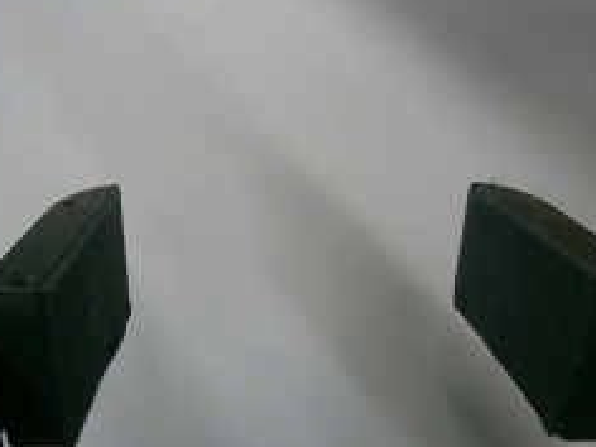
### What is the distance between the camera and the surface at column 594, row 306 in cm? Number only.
7.4

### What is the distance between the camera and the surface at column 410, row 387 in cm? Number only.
12.7

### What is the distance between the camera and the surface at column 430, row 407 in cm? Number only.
12.5

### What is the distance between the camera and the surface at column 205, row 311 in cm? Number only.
14.4

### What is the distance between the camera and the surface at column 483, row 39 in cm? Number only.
16.3

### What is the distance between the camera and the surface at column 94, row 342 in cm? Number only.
8.2

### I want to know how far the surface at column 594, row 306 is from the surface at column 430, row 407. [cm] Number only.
6.0

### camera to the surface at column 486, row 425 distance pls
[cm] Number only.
12.1

